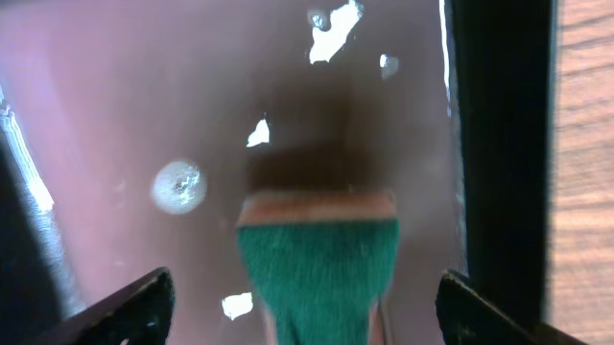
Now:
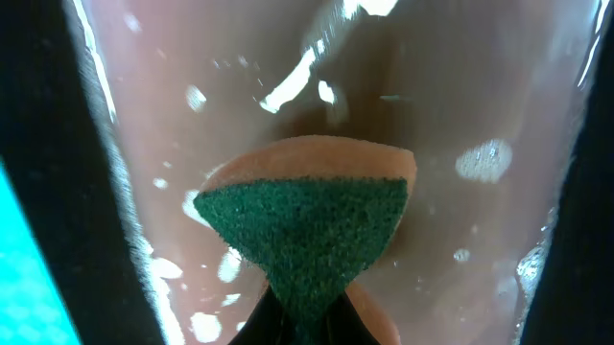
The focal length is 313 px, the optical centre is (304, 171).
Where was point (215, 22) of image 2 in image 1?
[140, 152]
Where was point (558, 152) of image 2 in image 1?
[457, 220]
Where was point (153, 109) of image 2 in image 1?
[93, 231]
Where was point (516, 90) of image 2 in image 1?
[407, 175]
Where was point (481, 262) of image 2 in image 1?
[419, 325]
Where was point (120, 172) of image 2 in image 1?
[65, 293]
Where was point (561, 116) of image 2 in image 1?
[450, 191]
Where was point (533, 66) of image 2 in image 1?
[416, 155]
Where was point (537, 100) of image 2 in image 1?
[427, 180]
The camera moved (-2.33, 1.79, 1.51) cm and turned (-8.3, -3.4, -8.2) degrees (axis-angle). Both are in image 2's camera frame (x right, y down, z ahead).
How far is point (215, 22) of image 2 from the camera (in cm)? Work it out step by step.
In image 1: (140, 152)
Lens distortion: small
Without the rotation = (140, 152) rotated by (8.3, 3.4, 8.2) degrees = (167, 85)
Parallax in y = 85 − 22 = 63 px
Pixels from centre = 85 − 171 = -86 px
Depth = (focal length × move down − pixels from centre × move ahead) ÷ parallax = (313 × 1.79 − (-86) × 1.51) ÷ 63 = (560.27 − (-129.86)) ÷ 63 = 690.13 ÷ 63 = 11.0 cm
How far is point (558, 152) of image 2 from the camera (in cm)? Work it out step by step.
In image 1: (457, 220)
Lens distortion: small
Without the rotation = (457, 220) rotated by (8.3, 3.4, 8.2) degrees = (472, 198)
Parallax in x = 472 − 558 = -86 px
Pixels from centre = 472 − 304 = 168 px
Depth = (focal length × move right − pixels from centre × move ahead) ÷ parallax = (313 × (-2.33) − 168 × 1.51) ÷ (-86) = (-729.29 − 253.68) ÷ (-86) = -982.97 ÷ (-86) = 11.4 cm
